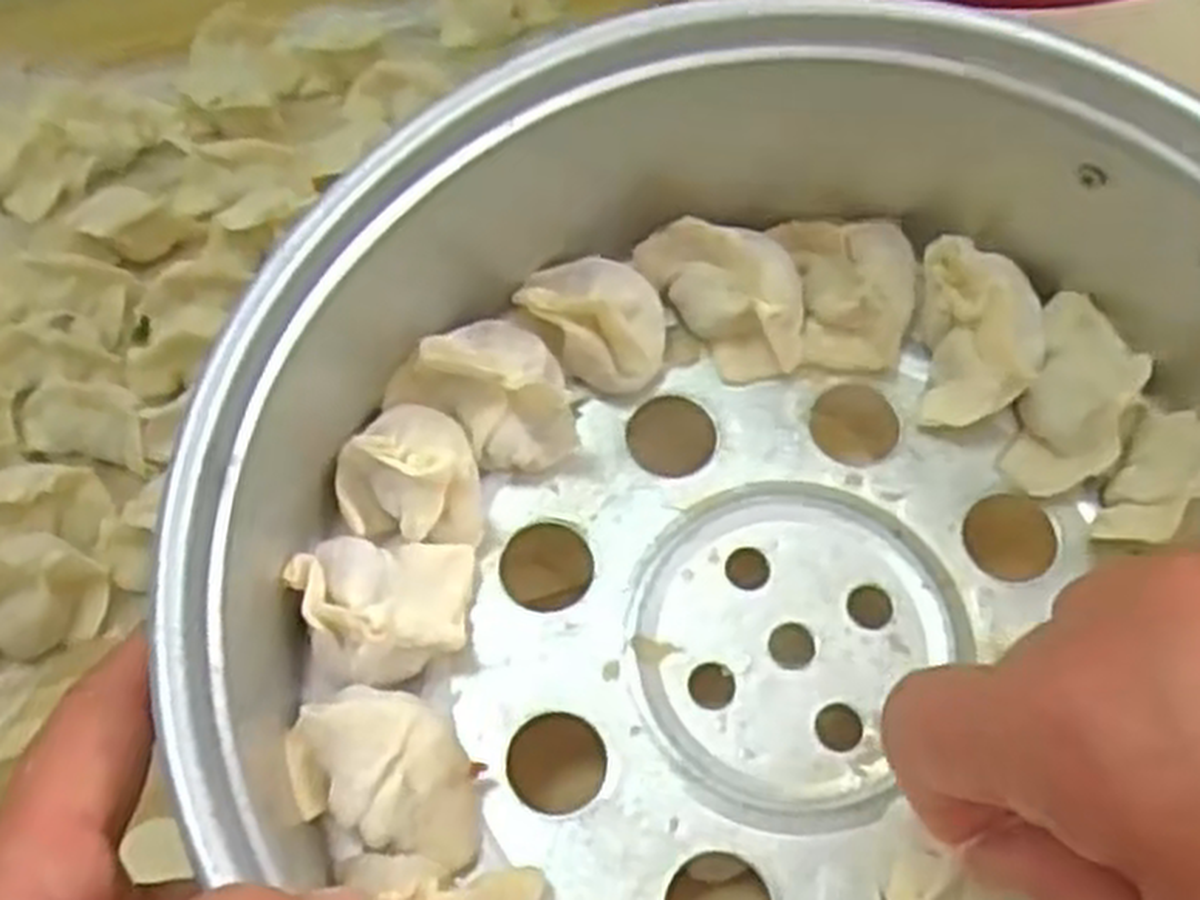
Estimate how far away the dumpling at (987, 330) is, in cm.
32.6
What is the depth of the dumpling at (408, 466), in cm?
31.0
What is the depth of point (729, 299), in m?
0.320
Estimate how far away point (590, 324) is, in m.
0.319
